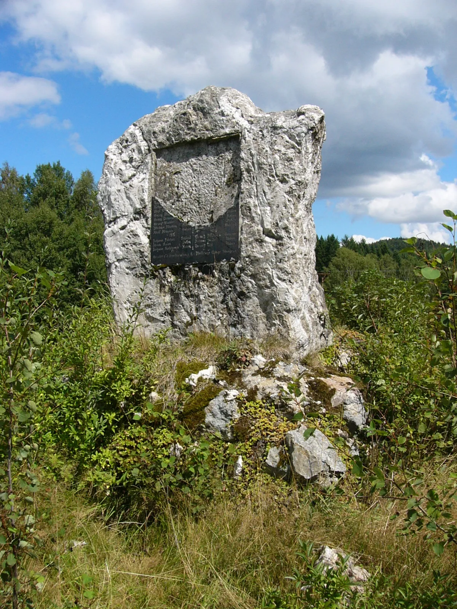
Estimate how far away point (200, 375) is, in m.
4.41
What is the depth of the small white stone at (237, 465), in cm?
366.2
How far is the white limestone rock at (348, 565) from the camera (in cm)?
258.4
